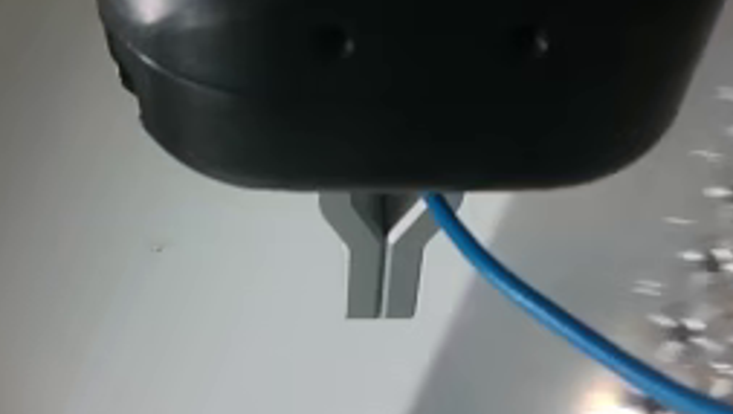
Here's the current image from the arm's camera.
Depth to the spot at (62,33), please. I need it in metres.

1.78 m

Next, the distance between the spot at (302,235) and the spot at (143,348). I need it in metres.

0.29 m

How far away from the viewer does the spot at (140,377) sit? I need it in metres.

1.23 m

Give the depth of the spot at (4,311) relative to the camera. I need it in metres.

1.45 m

How far is it from the spot at (128,175) over to the spot at (62,33)? I need it in metres.

0.48 m

